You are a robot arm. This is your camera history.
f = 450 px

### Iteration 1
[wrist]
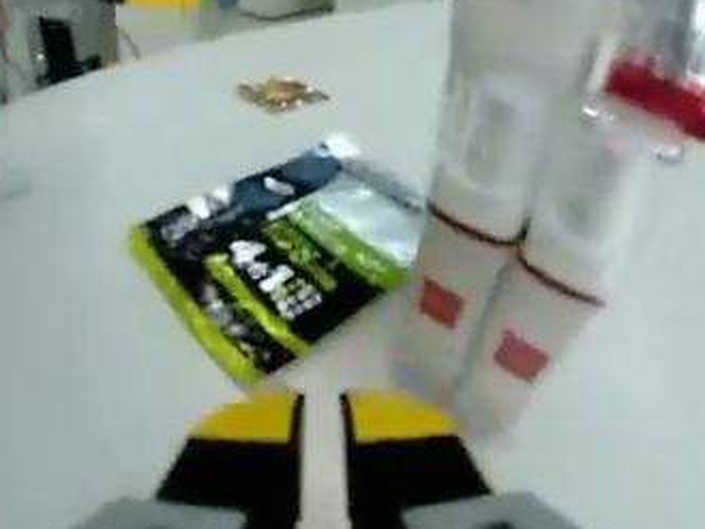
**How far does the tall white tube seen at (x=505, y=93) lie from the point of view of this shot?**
0.100 m.

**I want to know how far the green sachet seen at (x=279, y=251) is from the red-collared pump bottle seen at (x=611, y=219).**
0.163 m.

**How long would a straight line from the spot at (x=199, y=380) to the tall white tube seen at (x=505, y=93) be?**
0.149 m.

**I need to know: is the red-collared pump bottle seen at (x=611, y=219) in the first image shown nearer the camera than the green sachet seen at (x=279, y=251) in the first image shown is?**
Yes.

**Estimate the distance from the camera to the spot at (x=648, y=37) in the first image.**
0.089 m.


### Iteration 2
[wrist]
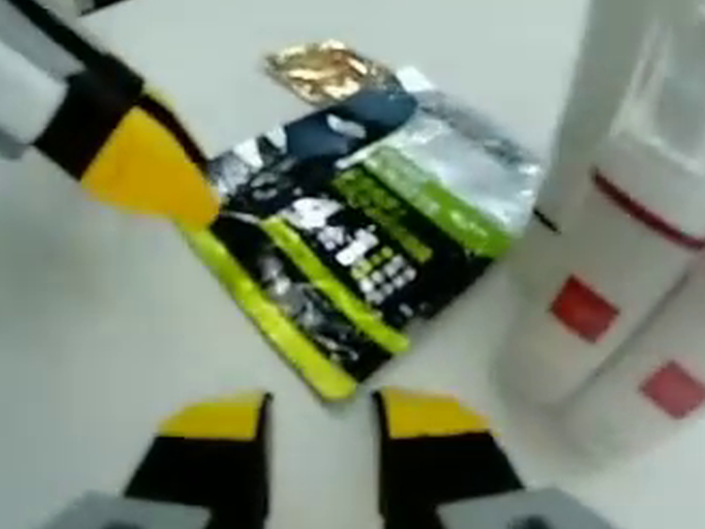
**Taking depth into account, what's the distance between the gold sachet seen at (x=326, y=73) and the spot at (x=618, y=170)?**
0.216 m.

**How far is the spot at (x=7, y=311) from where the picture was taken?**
0.143 m.

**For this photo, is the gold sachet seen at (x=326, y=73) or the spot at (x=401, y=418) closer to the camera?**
The spot at (x=401, y=418).

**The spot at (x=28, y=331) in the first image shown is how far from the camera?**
0.171 m.

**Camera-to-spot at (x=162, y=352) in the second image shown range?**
0.141 m.

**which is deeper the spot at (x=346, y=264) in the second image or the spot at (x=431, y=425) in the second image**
The spot at (x=346, y=264) in the second image.

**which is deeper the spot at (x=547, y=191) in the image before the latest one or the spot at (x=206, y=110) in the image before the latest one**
The spot at (x=206, y=110) in the image before the latest one.

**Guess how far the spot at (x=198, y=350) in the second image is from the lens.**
0.143 m.

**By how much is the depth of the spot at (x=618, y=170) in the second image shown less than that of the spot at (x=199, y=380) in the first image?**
0.099 m.

